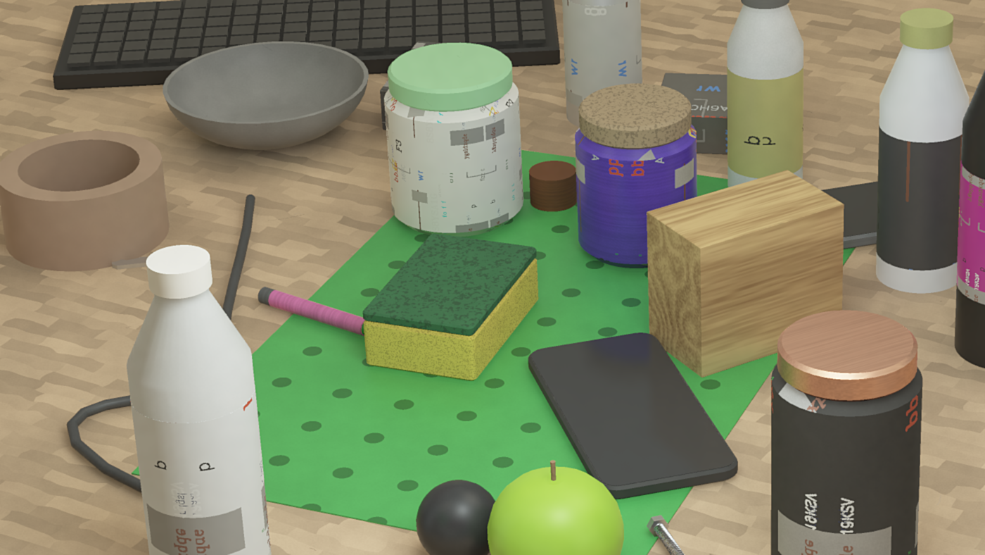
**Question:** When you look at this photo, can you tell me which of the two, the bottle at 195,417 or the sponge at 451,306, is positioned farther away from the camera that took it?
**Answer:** The sponge

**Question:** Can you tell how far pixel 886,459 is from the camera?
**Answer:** Roughly 4.2 feet

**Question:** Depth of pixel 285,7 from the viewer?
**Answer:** Roughly 6.6 feet

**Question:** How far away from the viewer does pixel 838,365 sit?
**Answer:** Roughly 4.1 feet

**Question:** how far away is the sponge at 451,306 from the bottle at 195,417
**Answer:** Roughly 0.9 feet

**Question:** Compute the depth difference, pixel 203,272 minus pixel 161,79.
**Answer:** Roughly -2.1 feet

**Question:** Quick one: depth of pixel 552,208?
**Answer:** Roughly 5.6 feet

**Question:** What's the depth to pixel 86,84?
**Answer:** Roughly 6.3 feet

